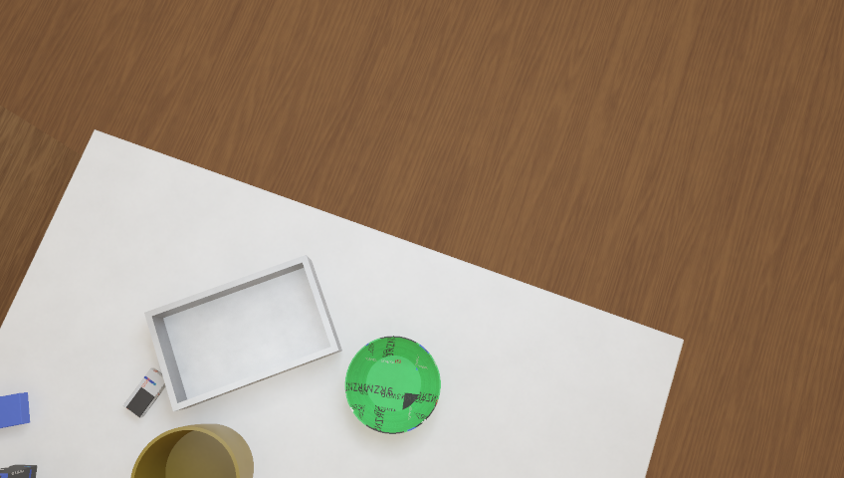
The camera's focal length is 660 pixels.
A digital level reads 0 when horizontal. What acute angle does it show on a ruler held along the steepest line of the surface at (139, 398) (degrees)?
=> ~0°
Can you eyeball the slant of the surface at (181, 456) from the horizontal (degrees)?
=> ~0°
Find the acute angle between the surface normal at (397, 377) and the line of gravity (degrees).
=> ~0°
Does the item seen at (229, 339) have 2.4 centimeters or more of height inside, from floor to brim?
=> yes
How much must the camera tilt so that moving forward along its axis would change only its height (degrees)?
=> ~10°
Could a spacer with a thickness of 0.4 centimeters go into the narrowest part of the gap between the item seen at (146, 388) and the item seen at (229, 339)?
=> yes
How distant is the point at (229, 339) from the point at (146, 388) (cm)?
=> ~13.1 centimeters
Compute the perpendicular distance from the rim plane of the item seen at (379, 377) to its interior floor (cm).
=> ~4.0 centimeters
